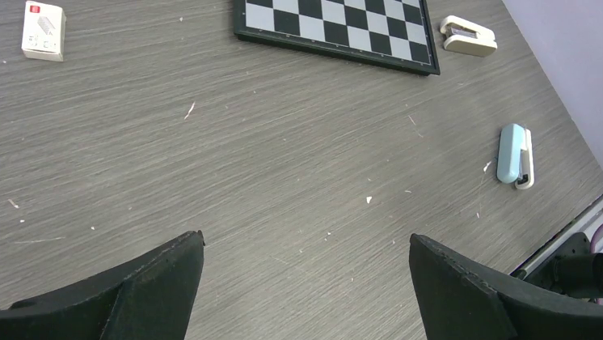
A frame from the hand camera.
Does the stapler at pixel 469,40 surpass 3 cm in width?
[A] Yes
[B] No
A
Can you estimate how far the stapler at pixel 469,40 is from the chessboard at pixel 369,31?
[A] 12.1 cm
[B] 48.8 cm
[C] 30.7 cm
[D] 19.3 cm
D
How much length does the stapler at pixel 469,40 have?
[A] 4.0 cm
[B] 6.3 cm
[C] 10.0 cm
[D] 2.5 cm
C
